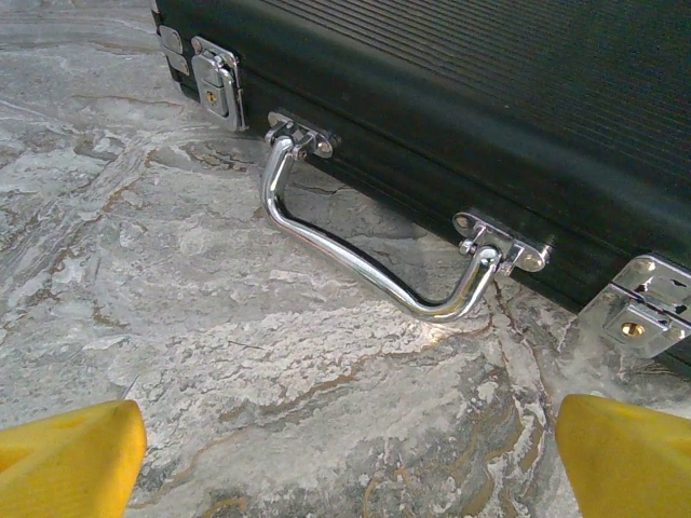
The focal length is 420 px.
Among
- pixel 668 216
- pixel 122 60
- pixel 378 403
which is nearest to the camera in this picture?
pixel 668 216

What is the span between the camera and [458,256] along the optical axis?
18.6cm

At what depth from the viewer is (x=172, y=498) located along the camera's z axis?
12.9 cm

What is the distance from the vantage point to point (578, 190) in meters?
0.132

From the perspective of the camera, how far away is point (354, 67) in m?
0.156

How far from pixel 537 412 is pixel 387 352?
0.056 meters

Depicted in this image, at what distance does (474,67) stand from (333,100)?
5.5 cm

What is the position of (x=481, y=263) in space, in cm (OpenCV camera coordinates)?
(4.7, 0.2, 14.8)

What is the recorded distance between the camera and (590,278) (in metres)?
0.146

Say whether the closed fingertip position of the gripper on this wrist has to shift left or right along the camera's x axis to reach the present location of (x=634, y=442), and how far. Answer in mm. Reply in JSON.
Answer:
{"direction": "right", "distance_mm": 47}

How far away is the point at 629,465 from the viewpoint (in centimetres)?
7.2

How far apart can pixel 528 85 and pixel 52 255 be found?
0.203m

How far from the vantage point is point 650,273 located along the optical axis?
129 mm

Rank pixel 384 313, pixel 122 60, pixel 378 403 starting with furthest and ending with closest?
pixel 122 60 → pixel 384 313 → pixel 378 403

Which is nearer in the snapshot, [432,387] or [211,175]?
[432,387]

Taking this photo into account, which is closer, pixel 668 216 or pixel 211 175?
pixel 668 216

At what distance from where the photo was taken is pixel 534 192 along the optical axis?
140 mm

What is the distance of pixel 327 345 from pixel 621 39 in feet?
0.581

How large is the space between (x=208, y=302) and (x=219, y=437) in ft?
0.174

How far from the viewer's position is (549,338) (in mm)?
164

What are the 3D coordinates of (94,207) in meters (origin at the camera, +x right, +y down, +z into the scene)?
(-0.119, -0.024, 0.197)

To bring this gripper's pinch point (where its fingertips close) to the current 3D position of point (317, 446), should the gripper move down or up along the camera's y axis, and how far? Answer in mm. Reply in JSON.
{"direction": "down", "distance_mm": 26}

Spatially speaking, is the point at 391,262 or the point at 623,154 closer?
the point at 623,154

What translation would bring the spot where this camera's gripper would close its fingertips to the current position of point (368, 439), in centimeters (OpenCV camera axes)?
(0.6, 2.5, 4.7)

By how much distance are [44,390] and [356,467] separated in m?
0.112

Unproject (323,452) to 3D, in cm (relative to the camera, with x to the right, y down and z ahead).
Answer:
(-0.8, 6.3, 13.8)

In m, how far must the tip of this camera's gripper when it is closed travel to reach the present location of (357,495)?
0.054
